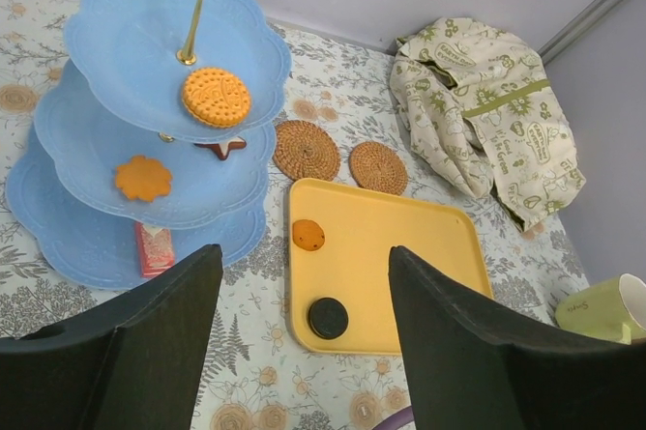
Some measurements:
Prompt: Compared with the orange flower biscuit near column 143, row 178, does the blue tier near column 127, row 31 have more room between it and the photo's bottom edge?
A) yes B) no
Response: A)

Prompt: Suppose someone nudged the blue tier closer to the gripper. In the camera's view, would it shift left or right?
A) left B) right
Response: B)

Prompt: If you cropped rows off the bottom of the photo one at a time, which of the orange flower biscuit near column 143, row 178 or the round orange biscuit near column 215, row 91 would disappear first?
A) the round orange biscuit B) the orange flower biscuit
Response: B)

